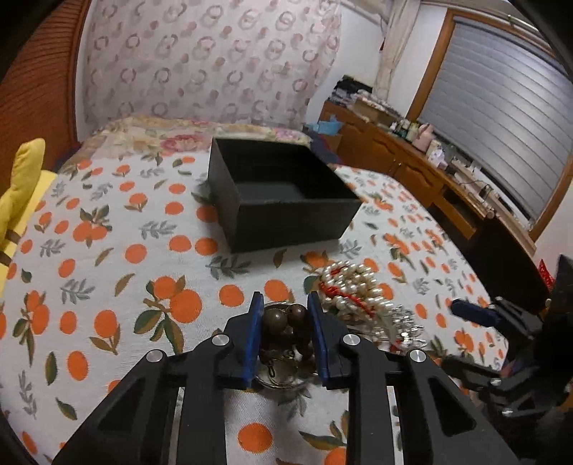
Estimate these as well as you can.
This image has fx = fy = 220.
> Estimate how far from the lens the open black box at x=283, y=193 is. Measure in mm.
I'd say 282 millimetres.
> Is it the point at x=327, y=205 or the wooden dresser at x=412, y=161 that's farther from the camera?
The wooden dresser at x=412, y=161 lies farther out.
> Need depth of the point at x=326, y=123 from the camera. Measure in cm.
Its depth is about 174.2 centimetres.
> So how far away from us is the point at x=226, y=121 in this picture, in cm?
About 180.8 centimetres.
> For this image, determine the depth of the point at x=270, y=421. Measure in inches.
4.2 inches.
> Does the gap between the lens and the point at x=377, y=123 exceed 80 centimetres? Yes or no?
Yes.
